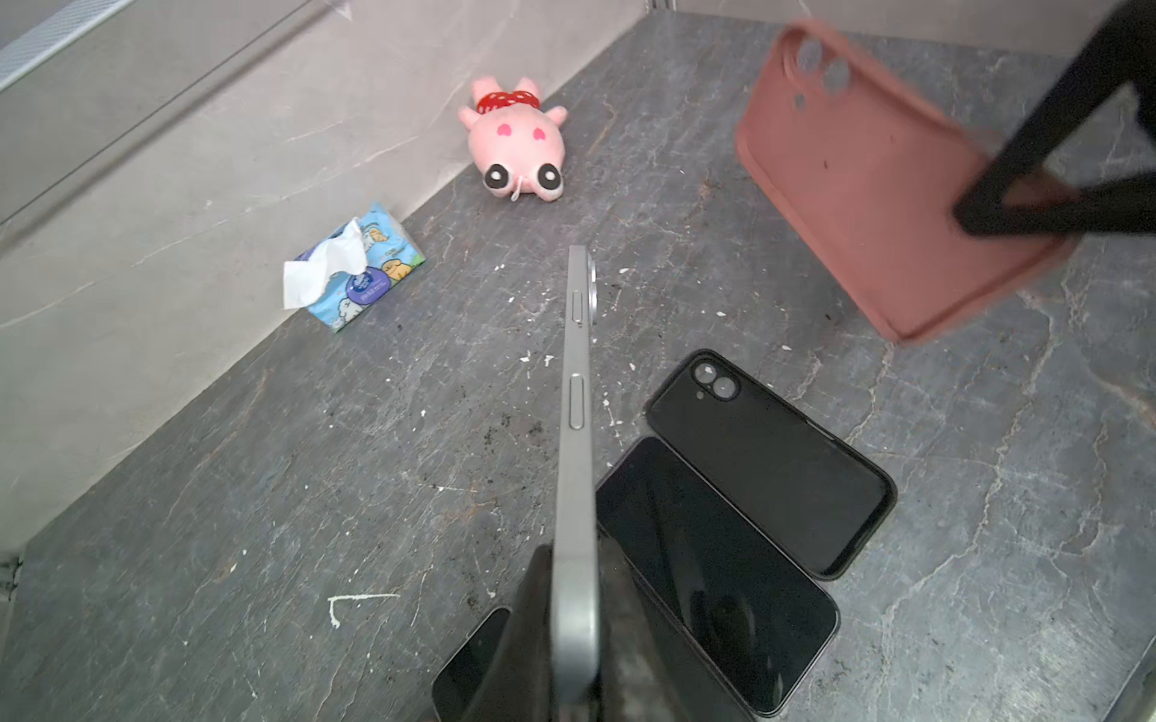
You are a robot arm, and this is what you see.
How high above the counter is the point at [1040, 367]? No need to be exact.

0.00 m.

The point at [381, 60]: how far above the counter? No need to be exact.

0.15 m.

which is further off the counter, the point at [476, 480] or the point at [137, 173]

The point at [137, 173].

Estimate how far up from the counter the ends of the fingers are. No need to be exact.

0.20 m.

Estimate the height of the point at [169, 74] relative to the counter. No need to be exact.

0.24 m.

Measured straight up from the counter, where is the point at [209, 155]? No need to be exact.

0.17 m.

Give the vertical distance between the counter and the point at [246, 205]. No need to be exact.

0.12 m.

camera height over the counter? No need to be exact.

0.30 m.

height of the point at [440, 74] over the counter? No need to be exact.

0.10 m.

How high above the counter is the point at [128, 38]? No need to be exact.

0.27 m.

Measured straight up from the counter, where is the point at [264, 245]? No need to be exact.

0.07 m.

